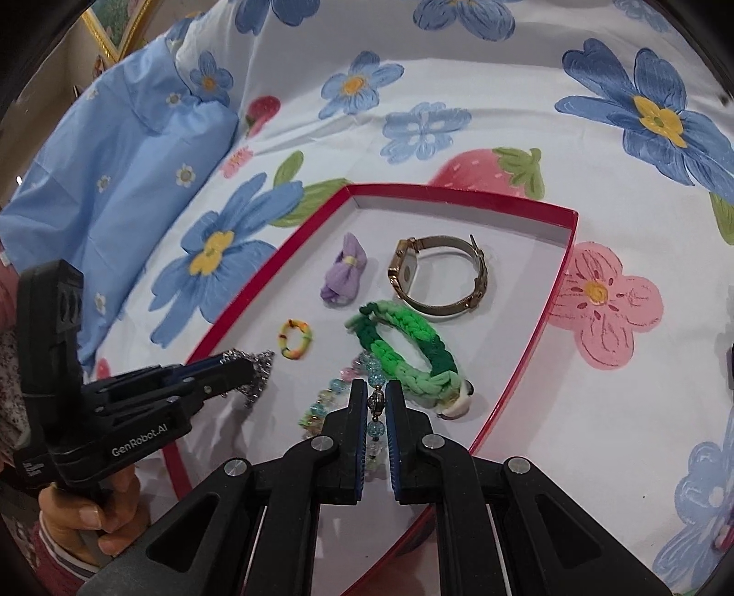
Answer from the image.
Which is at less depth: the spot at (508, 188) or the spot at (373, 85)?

spot at (508, 188)

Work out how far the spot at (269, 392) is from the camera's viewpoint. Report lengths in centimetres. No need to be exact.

18

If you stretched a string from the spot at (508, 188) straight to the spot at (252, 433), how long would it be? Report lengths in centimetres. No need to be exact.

26

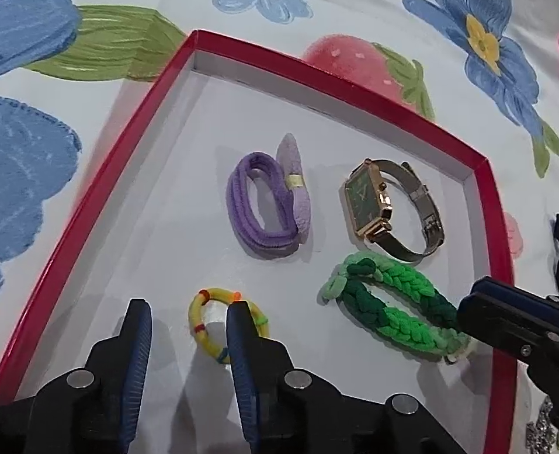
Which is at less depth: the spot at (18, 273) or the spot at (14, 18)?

spot at (18, 273)

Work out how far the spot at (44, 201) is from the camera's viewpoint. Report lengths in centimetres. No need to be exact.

12

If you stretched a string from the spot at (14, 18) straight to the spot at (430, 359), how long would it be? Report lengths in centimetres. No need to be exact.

29

